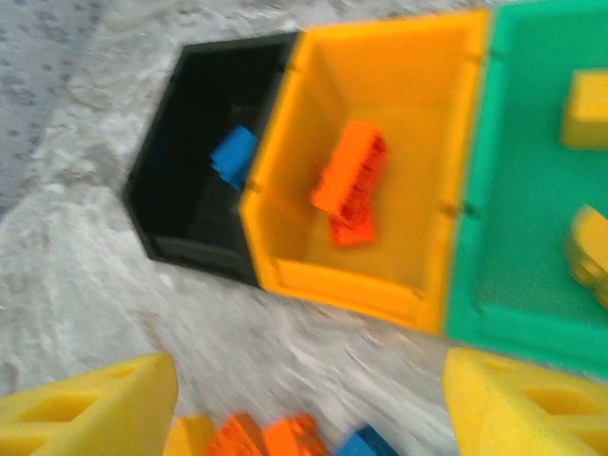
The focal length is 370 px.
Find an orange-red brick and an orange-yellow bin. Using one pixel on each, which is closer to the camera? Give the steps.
Orange-red brick: pixel (350, 180), depth: about 23.8 cm
Orange-yellow bin: pixel (380, 285), depth: about 21.1 cm
Compare the depths: 21.1 < 23.8
Answer: orange-yellow bin
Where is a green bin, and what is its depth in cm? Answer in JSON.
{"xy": [503, 237], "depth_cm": 23.2}
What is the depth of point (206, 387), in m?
0.288
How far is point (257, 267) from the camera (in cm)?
24.8
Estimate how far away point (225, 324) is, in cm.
29.9
